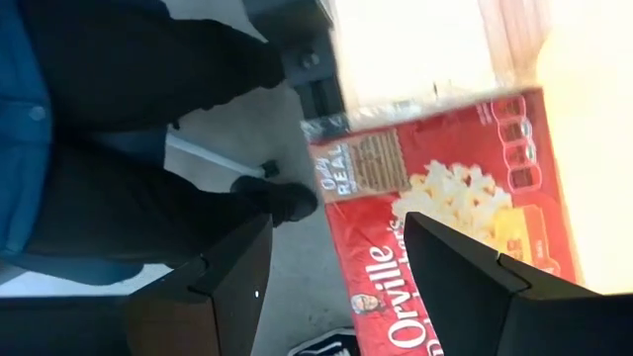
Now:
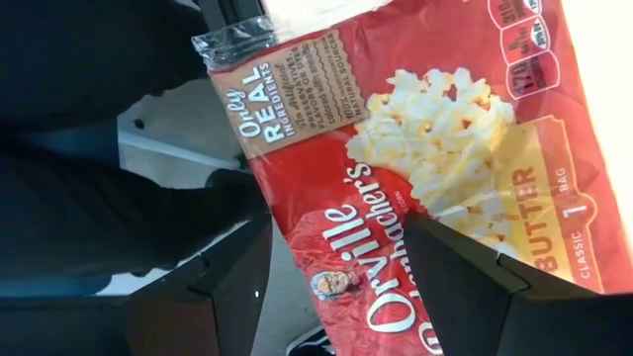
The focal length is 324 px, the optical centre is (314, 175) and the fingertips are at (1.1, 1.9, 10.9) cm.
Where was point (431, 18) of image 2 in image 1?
[458, 131]
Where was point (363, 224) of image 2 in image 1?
[396, 266]
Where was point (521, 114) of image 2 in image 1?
[515, 201]
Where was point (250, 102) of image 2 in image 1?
[332, 166]
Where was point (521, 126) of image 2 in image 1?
[514, 209]
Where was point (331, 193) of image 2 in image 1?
[376, 236]
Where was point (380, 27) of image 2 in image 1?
[424, 132]
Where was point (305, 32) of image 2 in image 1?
[374, 126]
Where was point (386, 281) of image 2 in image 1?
[407, 310]
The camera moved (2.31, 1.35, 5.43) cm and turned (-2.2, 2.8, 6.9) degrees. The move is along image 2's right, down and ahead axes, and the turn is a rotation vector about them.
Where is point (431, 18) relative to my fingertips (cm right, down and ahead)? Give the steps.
In image 1: (458, 131)
Lens distortion: small
Without the rotation = (458, 131) rotated by (2.2, -2.8, -6.9) degrees = (433, 103)
Shift in y = 103 - 18 = 85 px
Pixels from centre = 103 - 175 = -72 px
Depth = (focal length * move down - pixels from centre * move ahead) / shift = (324 * 1.35 - (-72) * 5.43) / 85 = (437.4 - (-390.96)) / 85 = 828.36 / 85 = 9.7 cm
Right of the camera = (x - centre x) * depth / focal length = (431 - 314) * 9.7 / 324 = 3.5 cm
Down from the camera = (y - centre y) * depth / focal length = (18 - 175) * 9.7 / 324 = -4.7 cm
Offset = (right, down, depth) - fingertips = (3.5, -4.7, 9.7) - (1.1, 1.9, 10.9) = (2.4, -6.6, -1.2) cm
Is that point where the fingertips would close? no
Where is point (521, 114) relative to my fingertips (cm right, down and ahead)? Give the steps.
In image 1: (515, 201)
Lens distortion: small
Without the rotation = (515, 201) rotated by (2.2, -2.8, -6.9) degrees = (494, 165)
Shift in y = 165 - 114 = 51 px
Pixels from centre = 165 - 175 = -10 px
Depth = (focal length * move down - pixels from centre * move ahead) / shift = (324 * 1.35 - (-10) * 5.43) / 51 = (437.4 - (-54.3)) / 51 = 491.7 / 51 = 9.6 cm
Right of the camera = (x - centre x) * depth / focal length = (521 - 314) * 9.6 / 324 = 6.1 cm
Down from the camera = (y - centre y) * depth / focal length = (114 - 175) * 9.6 / 324 = -1.8 cm
Offset = (right, down, depth) - fingertips = (6.1, -1.8, 9.6) - (1.1, 1.9, 10.9) = (5.0, -3.7, -1.3) cm
Is that point where the fingertips would close? no
